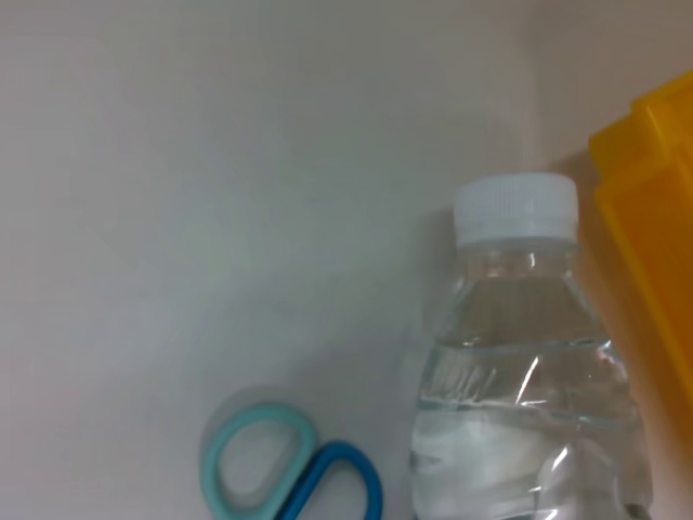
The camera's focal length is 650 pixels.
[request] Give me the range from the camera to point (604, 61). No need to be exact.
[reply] 9 inches
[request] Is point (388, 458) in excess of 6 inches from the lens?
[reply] Yes
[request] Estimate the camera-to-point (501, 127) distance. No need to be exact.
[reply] 8 inches
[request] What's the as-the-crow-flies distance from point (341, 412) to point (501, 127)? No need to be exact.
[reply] 4 inches
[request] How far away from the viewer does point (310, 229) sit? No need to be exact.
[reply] 8 inches
